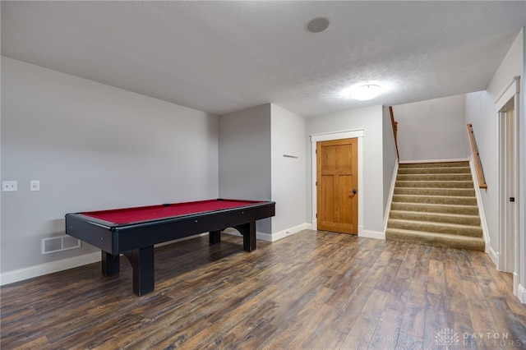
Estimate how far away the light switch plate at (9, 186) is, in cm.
266.4
